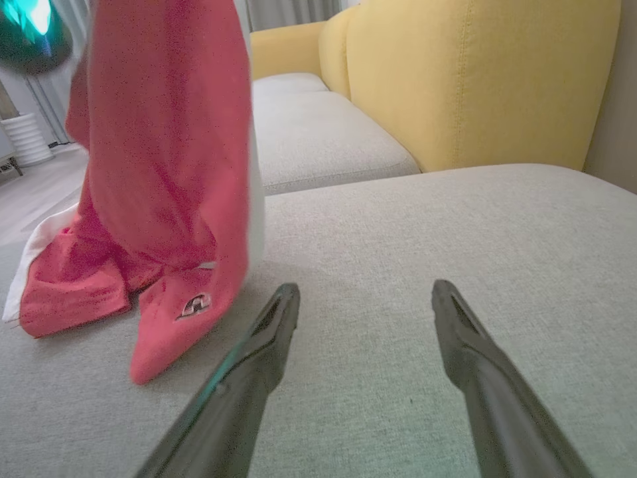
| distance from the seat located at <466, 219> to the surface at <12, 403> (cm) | 37.2 |
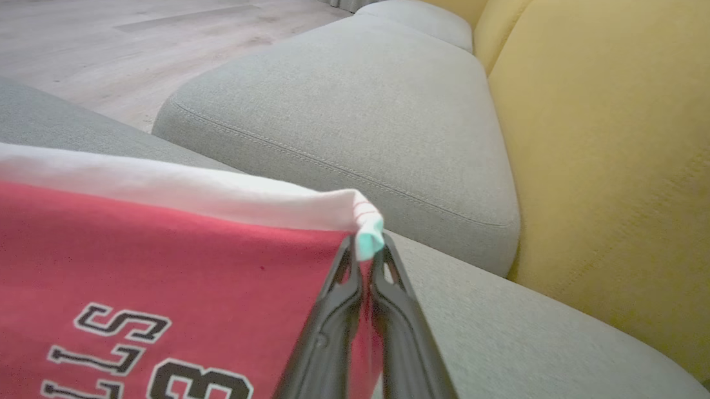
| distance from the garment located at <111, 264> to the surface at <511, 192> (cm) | 48.4 |
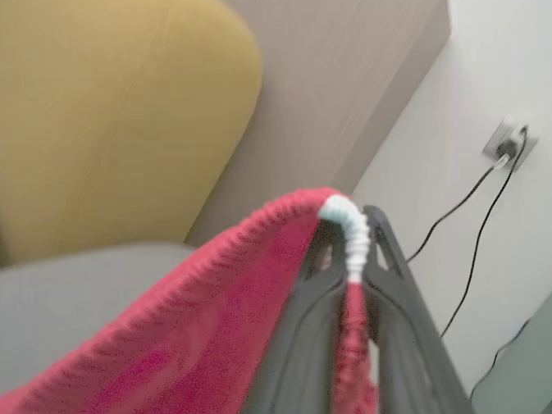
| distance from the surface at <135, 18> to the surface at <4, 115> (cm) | 21.3 |
